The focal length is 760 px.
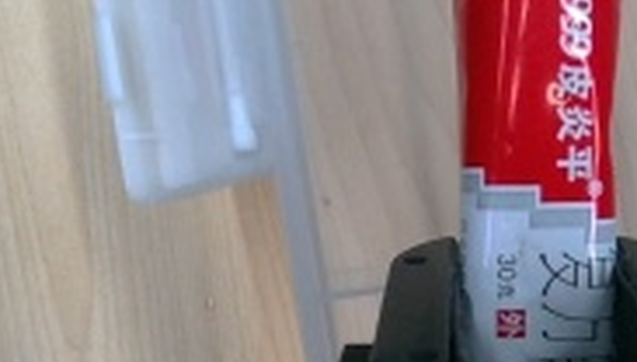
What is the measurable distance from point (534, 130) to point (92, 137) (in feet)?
0.590

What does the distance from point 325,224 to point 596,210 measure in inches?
6.19

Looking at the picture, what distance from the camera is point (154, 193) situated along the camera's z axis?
0.602 ft

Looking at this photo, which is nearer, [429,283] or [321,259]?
[429,283]

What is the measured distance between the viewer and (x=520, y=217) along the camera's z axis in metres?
0.087

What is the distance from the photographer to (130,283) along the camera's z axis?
0.239m

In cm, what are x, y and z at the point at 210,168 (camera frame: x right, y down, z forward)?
(-2.1, -0.2, 16.3)

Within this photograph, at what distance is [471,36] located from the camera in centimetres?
9.1

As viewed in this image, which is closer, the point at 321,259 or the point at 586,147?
the point at 586,147

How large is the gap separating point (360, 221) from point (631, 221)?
0.091 meters

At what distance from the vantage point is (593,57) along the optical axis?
87 mm

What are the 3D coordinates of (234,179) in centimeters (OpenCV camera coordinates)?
(-1.6, 0.0, 16.1)

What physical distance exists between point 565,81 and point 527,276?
0.077 ft

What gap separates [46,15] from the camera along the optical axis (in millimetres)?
245

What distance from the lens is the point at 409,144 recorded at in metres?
0.242

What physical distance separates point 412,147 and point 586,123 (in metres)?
0.156

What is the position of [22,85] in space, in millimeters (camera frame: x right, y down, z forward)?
(-83, -27, 243)

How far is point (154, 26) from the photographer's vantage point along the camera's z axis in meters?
0.189

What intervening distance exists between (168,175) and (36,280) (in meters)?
0.082

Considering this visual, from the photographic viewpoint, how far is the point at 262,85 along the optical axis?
146 mm
